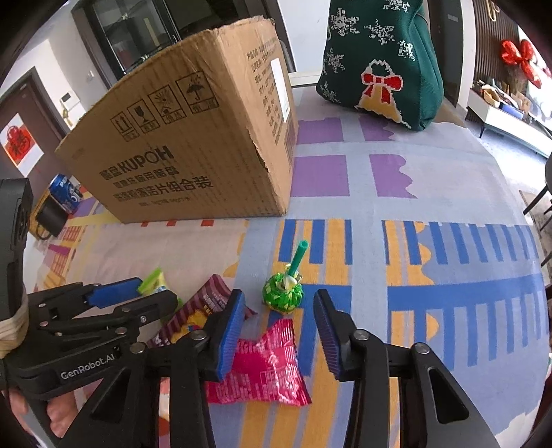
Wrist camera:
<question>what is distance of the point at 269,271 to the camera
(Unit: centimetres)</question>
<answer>15.6</answer>
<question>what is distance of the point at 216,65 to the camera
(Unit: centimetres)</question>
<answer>7.1</answer>
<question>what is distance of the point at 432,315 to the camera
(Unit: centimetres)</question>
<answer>10.9</answer>
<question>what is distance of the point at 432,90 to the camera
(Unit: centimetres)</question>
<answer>15.2</answer>
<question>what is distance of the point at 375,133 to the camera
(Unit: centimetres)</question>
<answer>21.6</answer>
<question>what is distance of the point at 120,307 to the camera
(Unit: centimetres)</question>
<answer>10.0</answer>
